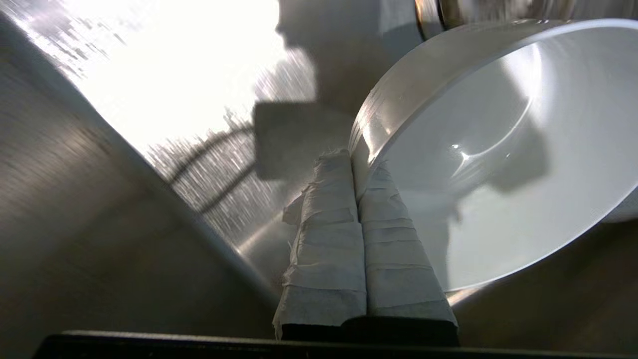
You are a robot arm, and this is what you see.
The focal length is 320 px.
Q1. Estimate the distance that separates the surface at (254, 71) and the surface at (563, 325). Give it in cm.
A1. They're about 32.1 cm apart.

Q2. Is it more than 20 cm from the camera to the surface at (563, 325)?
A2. yes

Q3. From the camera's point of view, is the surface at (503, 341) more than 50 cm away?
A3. no

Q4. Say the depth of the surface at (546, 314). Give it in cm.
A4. 27.9 cm from the camera.

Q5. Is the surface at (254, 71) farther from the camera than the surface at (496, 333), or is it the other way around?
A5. The surface at (496, 333) is the farther one.

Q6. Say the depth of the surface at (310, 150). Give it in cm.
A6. Close to 25.4 cm.

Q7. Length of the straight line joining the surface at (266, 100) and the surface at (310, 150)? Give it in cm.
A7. Best guess: 5.2 cm.

